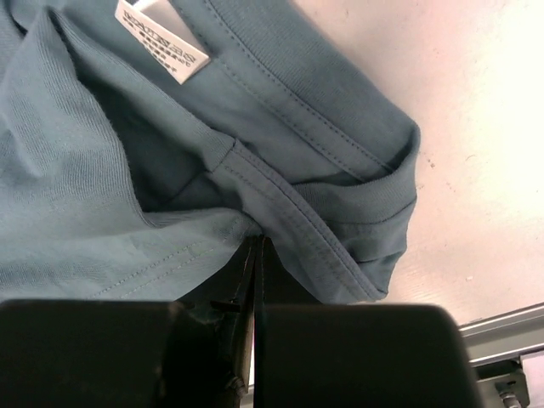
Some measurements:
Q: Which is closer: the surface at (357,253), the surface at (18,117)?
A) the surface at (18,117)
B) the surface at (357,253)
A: A
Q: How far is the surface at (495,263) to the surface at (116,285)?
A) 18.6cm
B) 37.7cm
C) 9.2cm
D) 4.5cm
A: A
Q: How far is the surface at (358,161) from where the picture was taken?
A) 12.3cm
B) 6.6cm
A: A
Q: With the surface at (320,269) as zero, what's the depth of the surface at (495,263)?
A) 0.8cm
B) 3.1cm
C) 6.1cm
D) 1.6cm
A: B
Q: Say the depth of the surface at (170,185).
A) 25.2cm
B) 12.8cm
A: B
